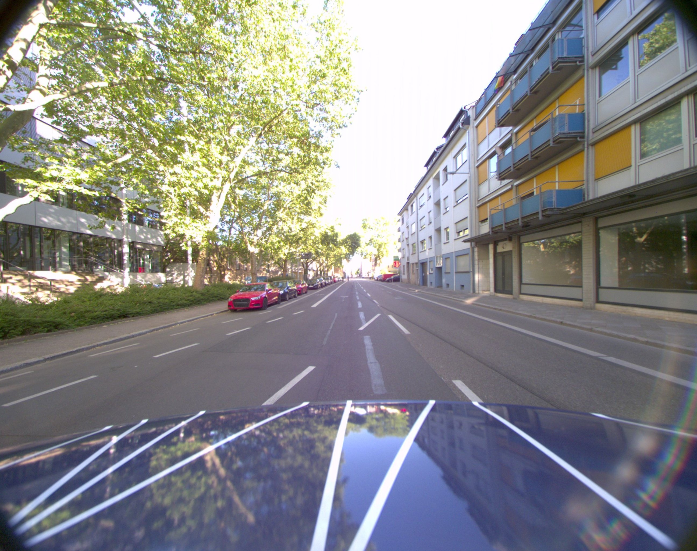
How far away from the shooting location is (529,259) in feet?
41.9

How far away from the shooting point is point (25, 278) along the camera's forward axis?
1271cm

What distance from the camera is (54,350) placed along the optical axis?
6.21 m

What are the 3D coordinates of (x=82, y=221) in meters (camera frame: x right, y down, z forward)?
(-21.31, -4.56, 19.54)

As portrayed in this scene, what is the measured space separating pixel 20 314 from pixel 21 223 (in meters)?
16.1

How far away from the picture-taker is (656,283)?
41.8ft

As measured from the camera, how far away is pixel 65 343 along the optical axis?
6.73 m

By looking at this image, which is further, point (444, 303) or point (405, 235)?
point (405, 235)

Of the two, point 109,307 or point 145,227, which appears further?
point 145,227

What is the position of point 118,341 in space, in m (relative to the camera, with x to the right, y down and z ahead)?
(-6.68, 1.82, 7.07)

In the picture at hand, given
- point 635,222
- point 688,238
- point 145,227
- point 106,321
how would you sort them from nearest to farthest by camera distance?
1. point 635,222
2. point 106,321
3. point 688,238
4. point 145,227

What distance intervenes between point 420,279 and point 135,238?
3182 centimetres

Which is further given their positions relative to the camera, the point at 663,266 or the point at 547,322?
the point at 663,266

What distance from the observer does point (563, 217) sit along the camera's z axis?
29.8 ft

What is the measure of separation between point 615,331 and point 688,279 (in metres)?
12.2

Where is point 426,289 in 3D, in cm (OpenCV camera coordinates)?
(781, 115, 2512)

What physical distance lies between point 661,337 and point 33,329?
1606cm

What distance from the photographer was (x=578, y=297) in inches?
377

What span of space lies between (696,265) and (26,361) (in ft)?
95.9

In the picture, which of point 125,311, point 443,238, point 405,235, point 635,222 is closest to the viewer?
point 635,222

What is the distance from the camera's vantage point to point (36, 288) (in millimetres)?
12237

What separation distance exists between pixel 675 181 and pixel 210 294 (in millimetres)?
18792

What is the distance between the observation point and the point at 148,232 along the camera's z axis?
25.8 metres
